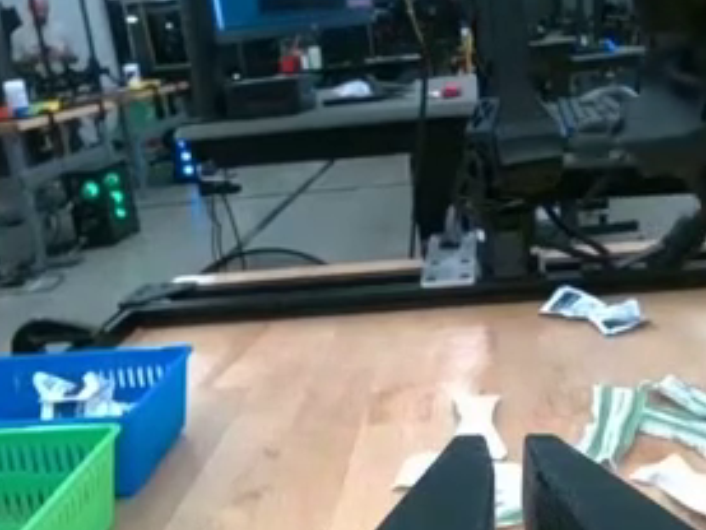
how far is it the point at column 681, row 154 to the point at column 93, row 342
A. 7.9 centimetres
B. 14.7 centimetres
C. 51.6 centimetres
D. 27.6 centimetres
C
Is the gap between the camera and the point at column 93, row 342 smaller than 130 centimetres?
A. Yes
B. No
A
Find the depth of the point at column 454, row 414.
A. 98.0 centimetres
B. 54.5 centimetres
B
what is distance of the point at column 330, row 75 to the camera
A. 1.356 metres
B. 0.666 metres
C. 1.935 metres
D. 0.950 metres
A
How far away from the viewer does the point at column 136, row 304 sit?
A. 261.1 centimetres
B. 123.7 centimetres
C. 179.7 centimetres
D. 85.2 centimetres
D
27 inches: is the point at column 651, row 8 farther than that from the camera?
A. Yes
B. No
B
